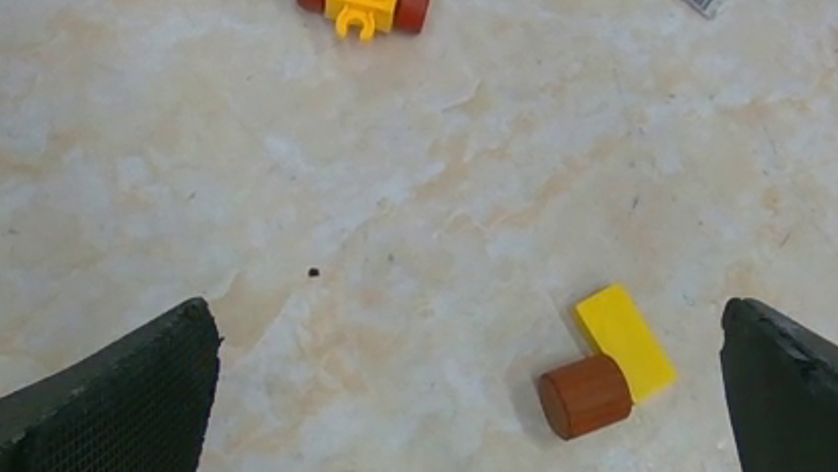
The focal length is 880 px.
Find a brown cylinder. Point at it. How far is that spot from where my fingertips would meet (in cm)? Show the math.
Where the fingertips would meet: pixel (469, 323), depth ≈ 14.9 cm
Brown cylinder: pixel (583, 400), depth ≈ 35.7 cm
Ahead = object depth − fingertip depth = 35.7 − 14.9 = 20.8 cm
Right of the fingertips ≈ 4.6 cm
Down from the fingertips ≈ 5.9 cm
Distance = √(ahead² + right² + down²) = √(20.8² + 4.6² + 5.9²) = 22.1 cm
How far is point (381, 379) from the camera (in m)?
0.37
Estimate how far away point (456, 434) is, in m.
0.37
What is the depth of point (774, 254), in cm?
42.5
